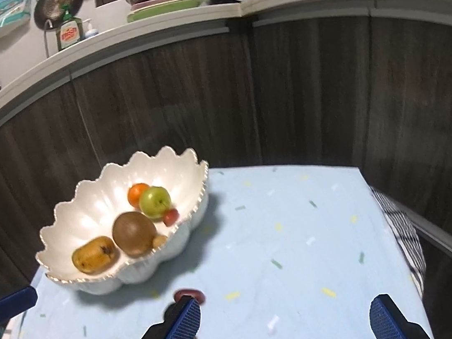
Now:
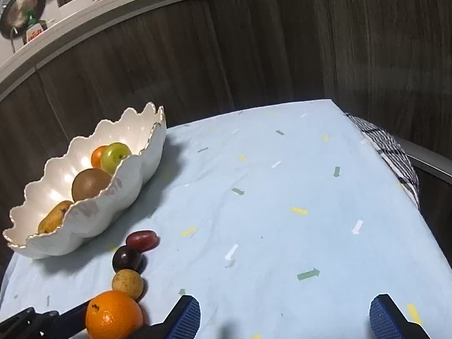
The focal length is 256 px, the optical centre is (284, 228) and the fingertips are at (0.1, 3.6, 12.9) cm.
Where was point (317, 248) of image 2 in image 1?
[342, 327]
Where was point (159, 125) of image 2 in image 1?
[205, 186]
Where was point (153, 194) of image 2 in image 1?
[194, 248]
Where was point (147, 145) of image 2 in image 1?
[197, 209]
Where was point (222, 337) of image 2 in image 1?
out of view
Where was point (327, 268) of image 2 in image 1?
out of view
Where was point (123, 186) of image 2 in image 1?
[173, 245]
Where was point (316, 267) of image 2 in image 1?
out of view
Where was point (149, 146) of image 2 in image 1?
[198, 209]
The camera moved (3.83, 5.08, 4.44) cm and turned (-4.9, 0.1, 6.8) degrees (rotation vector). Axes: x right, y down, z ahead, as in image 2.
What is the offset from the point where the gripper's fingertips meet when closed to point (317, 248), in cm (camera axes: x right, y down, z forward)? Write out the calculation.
Same point in image 1: (342, 327)
Lens distortion: too large to triangulate
Depth by eye ≈ 17.7 cm
Right of the camera = (x − centre x) × depth / focal length = (317 − 284) × 17.7 / 256 = 2.3 cm
Down from the camera = (y − centre y) × depth / focal length = (248 − 228) × 17.7 / 256 = 1.4 cm
From the fingertips = (right, down, depth) − fingertips = (2.3, 1.4, 17.7) − (0.1, 3.6, 12.9) = (2.2, -2.2, 4.8) cm
Would the fingertips close on that exact spot? no
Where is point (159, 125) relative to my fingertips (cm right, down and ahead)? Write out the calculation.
Same point in image 1: (205, 186)
Lens distortion: too large to triangulate
Depth by eye ≈ 23.7 cm
Right of the camera ≈ -13.5 cm
Down from the camera ≈ -11.1 cm
From the fingertips = (right, down, depth) − fingertips = (-13.5, -11.1, 23.7) − (0.1, 3.6, 12.9) = (-13.6, -14.7, 10.8) cm
Would the fingertips close on that exact spot? no
